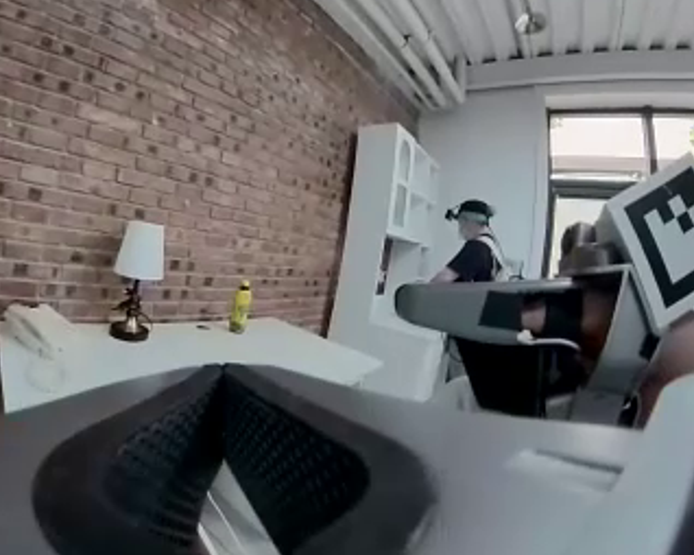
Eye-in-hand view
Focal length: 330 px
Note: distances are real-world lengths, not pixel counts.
The vector from pixel column 31, row 208 to pixel column 208, row 88 has a length of 832 mm.
Pixel column 214, row 186 and pixel column 66, row 289 are 709 mm apart.
Pixel column 214, row 186 appears at a camera distance of 1228 mm.
Comparing pixel column 66, row 289 and pixel column 31, row 208, the more distant object is pixel column 66, row 289.
Pixel column 208, row 88 has a depth from the camera of 1085 mm.
